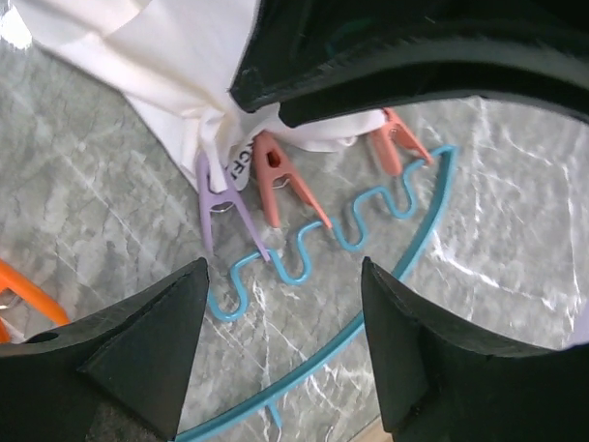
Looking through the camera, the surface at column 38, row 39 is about 18 cm away.
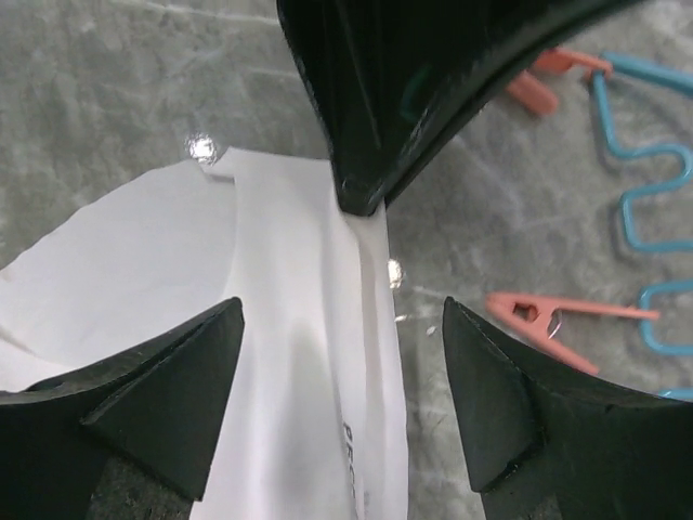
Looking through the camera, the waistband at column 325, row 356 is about 20 cm away.
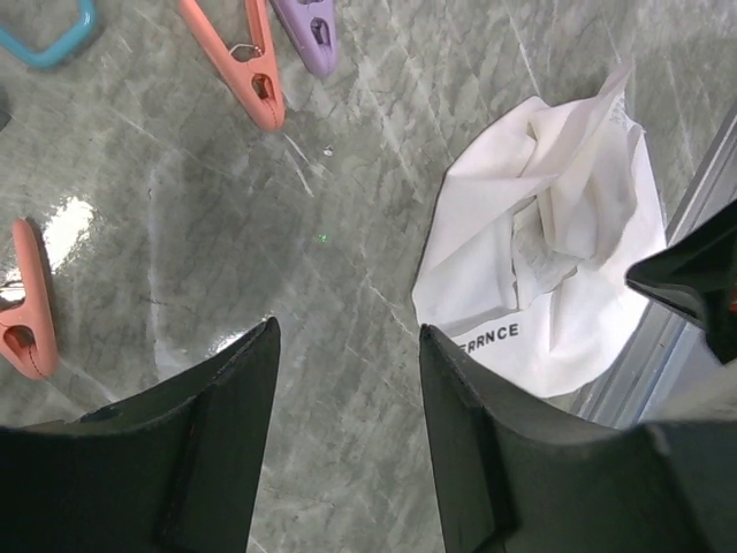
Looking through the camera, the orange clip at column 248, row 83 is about 19 cm away.
